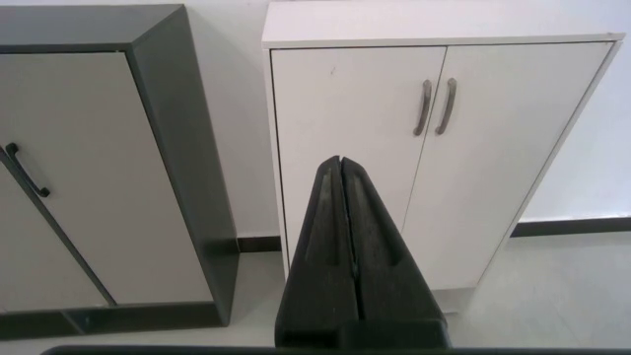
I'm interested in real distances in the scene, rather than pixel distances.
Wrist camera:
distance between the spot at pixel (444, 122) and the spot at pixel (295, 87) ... 24.3 cm.
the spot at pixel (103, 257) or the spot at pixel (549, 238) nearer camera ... The spot at pixel (103, 257).
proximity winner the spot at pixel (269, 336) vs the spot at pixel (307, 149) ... The spot at pixel (307, 149).
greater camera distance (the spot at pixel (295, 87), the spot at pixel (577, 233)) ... The spot at pixel (577, 233).
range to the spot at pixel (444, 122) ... 51.8 cm.
